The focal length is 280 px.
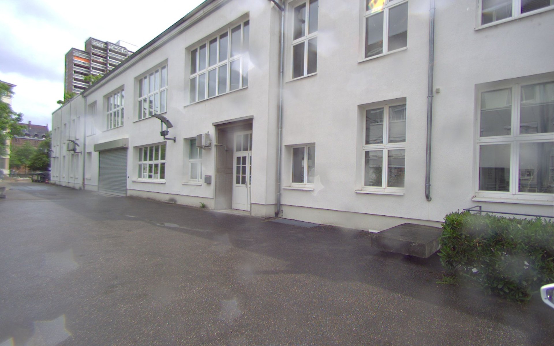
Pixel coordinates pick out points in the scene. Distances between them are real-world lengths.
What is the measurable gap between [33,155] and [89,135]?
71.3 meters

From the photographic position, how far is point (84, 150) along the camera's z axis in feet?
85.9

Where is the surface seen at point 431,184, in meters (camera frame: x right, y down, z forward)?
(3.62, 0.22, 6.74)

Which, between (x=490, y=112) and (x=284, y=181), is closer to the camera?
(x=490, y=112)

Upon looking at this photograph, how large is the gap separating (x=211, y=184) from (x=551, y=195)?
1042cm

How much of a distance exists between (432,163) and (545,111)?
3002 mm

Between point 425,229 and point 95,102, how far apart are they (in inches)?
1034

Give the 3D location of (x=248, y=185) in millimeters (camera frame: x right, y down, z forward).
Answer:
(-1274, 402, 11675)

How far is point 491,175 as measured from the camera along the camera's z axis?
8.67 metres

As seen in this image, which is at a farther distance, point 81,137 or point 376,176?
point 81,137

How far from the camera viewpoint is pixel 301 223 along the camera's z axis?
9196 millimetres

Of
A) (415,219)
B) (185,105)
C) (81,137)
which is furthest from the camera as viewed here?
(81,137)

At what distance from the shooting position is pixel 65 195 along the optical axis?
1695 centimetres

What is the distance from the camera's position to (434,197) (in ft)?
22.1

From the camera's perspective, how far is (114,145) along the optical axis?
19547mm

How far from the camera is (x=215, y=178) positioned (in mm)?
11979

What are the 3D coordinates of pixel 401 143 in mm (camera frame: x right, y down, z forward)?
(3286, -822, 7613)

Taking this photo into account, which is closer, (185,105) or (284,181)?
(284,181)

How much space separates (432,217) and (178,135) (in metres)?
11.6

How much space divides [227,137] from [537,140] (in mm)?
9943

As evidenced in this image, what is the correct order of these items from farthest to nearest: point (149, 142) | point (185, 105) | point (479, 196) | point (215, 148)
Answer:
point (149, 142) → point (185, 105) → point (215, 148) → point (479, 196)

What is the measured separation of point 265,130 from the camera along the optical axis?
9.84m

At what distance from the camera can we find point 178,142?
14.0 meters
